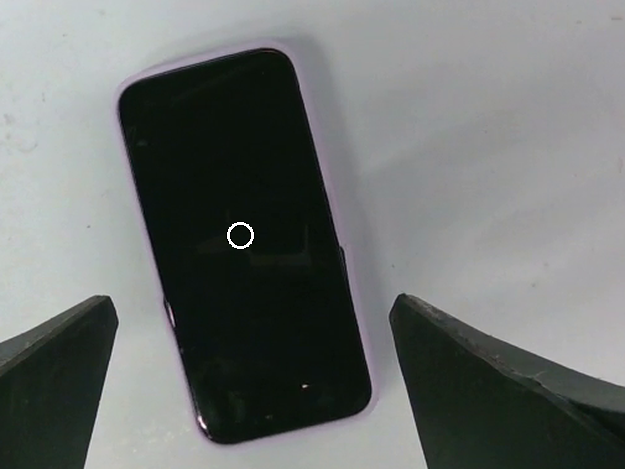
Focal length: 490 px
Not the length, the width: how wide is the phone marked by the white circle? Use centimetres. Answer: 7 cm
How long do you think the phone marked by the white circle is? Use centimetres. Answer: 15 cm
